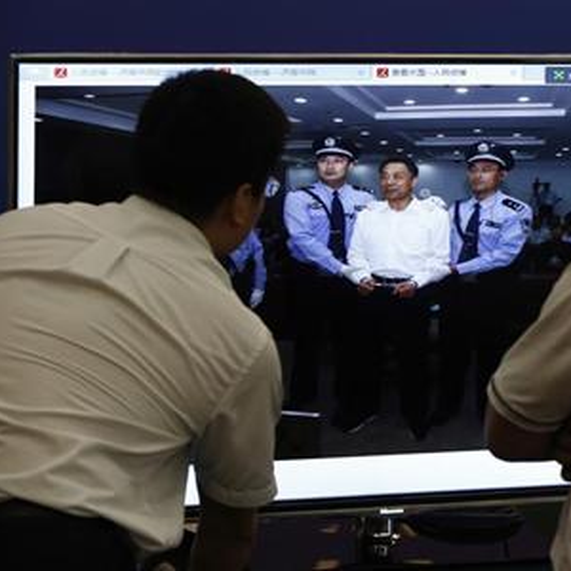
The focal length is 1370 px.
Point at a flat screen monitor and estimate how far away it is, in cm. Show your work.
Location: (381, 117)
Edges: (10, 111), (564, 265)
Span in the image = √((564 - 10)² + (265 - 111)²) = 575 px
True span ≈ 91.0 cm
Distance from the camera = focal length × true span / span in the image = 1370 × 91.0 / 575 = 216.8 cm
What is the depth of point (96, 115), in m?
2.10
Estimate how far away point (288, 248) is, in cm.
214.2
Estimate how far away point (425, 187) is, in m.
2.15
